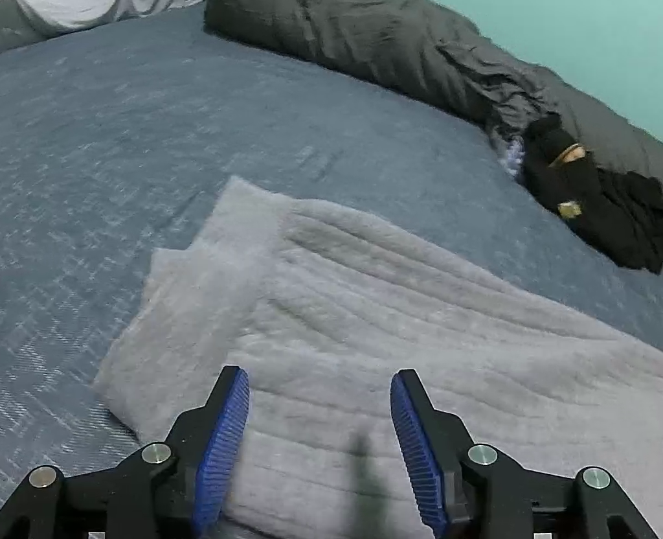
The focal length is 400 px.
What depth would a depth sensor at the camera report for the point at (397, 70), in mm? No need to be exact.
625 mm
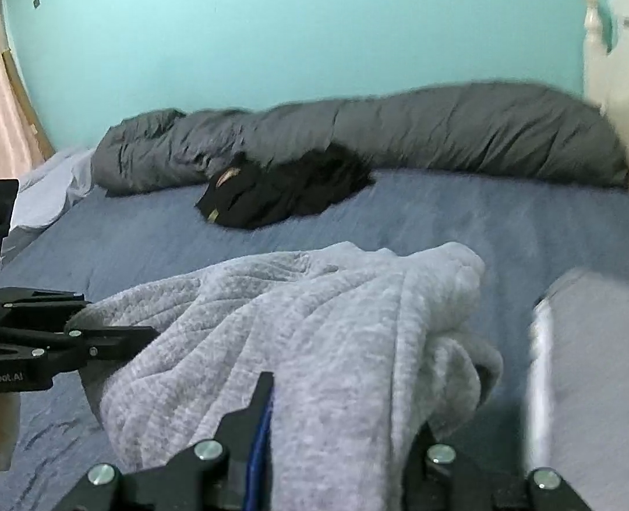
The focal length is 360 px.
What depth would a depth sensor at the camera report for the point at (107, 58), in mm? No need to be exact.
1316 mm
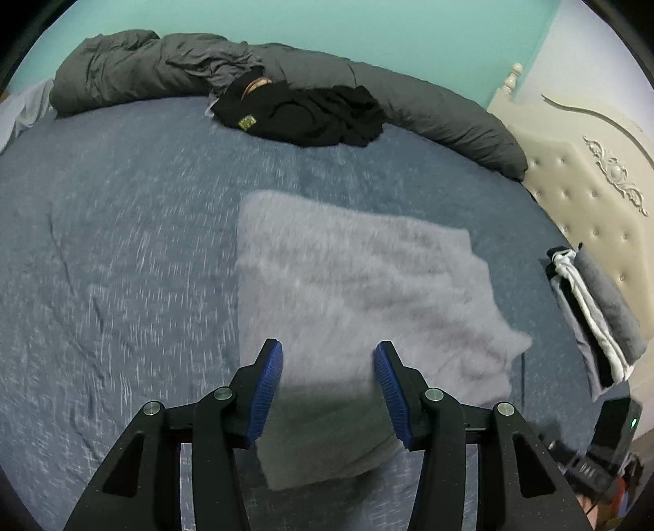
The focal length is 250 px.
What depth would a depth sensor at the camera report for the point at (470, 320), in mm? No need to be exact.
163 mm
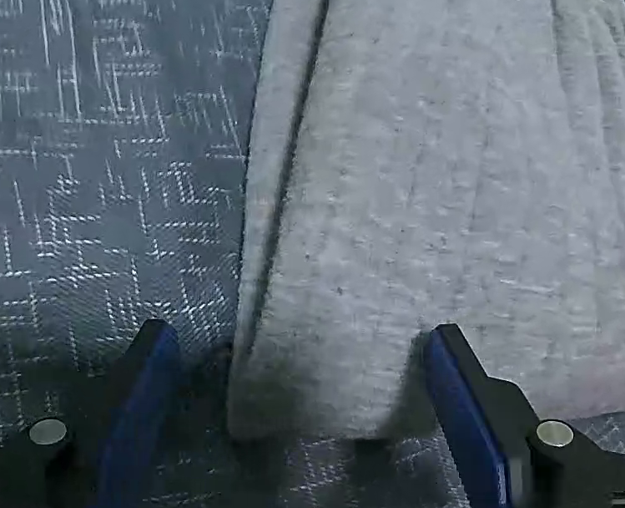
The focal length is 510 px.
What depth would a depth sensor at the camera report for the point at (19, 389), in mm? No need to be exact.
105 mm
